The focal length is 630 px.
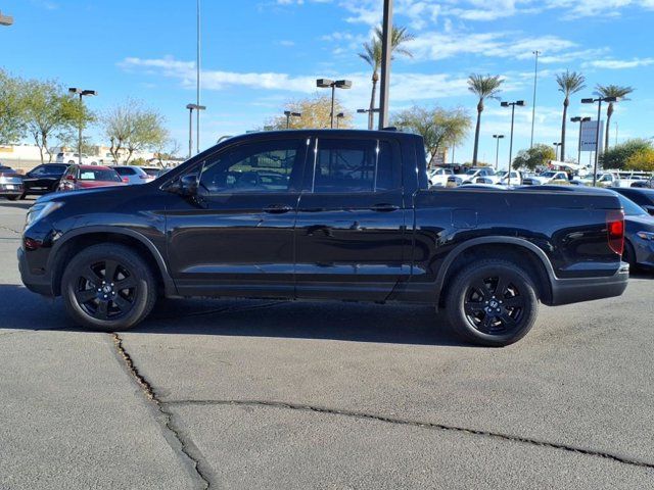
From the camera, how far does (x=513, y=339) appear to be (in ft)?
19.5

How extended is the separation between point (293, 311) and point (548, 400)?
3350mm

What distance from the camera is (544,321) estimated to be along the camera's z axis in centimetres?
712

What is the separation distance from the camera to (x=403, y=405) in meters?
4.43

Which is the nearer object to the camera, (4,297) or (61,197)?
(61,197)

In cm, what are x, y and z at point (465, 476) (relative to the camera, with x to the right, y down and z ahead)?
(75, 126, 344)

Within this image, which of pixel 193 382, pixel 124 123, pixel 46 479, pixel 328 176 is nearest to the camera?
pixel 46 479

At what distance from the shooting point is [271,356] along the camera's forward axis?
548 centimetres

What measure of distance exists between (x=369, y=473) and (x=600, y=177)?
51.3 metres

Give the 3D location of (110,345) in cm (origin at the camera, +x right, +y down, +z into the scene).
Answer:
(-196, 91, 571)

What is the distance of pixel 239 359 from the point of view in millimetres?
5371

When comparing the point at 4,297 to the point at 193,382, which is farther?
the point at 4,297

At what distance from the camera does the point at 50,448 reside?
3.66 metres

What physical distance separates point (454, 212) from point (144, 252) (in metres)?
2.97

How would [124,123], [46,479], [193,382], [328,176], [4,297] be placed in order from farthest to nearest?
[124,123], [4,297], [328,176], [193,382], [46,479]

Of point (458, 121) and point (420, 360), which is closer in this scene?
point (420, 360)

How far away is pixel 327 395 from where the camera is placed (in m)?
4.59

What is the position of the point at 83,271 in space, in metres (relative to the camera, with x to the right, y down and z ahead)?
(-2.32, 0.25, 6.02)

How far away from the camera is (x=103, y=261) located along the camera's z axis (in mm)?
6031

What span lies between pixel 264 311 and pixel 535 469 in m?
4.15

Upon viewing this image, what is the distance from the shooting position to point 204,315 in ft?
22.7

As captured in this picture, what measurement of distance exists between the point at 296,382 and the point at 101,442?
1.57 m

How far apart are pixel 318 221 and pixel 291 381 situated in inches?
62.0
